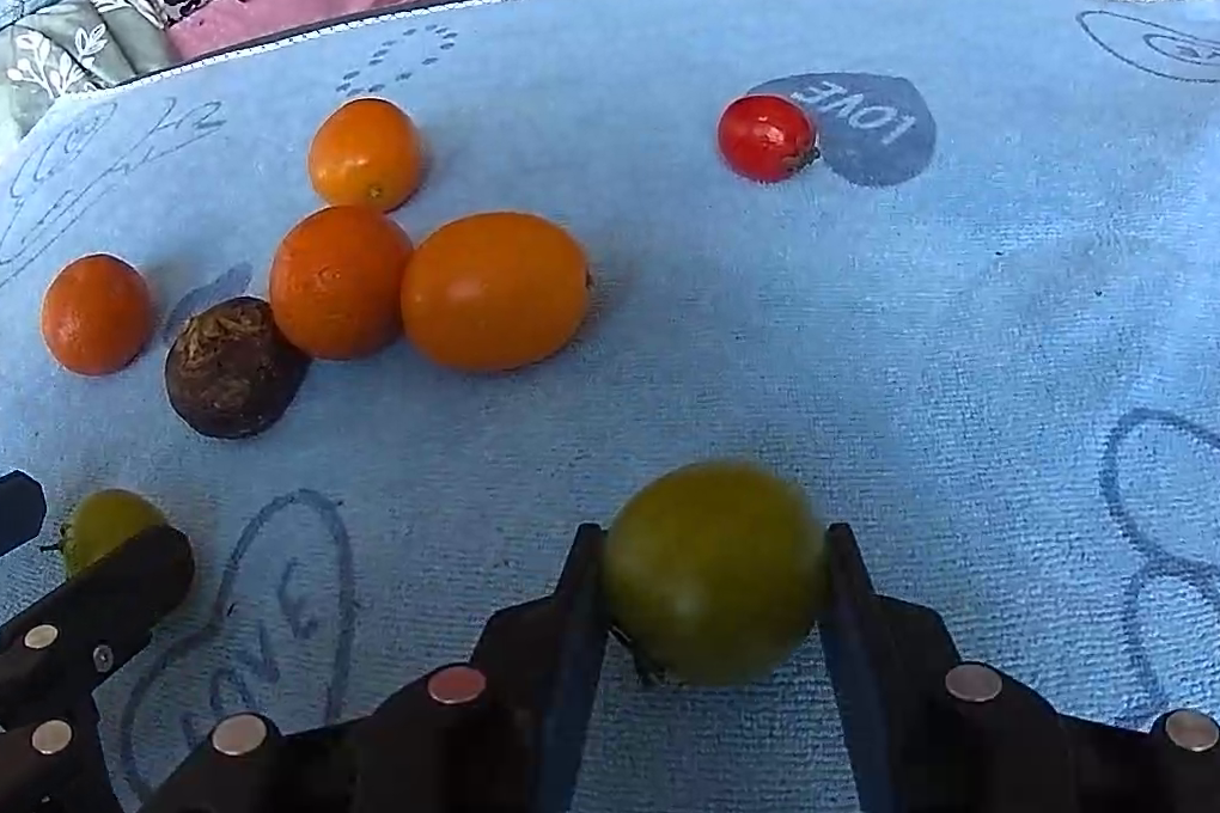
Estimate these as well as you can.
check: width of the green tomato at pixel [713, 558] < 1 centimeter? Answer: nope
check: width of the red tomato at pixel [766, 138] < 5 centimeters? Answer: yep
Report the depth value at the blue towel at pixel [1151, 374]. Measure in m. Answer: That's 0.151 meters.
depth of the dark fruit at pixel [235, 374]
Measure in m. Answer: Its depth is about 0.150 meters.
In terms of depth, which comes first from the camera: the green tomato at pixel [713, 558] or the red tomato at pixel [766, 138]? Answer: Closer: the green tomato
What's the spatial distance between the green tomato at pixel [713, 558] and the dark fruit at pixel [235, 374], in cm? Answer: Close to 12.8 centimeters.
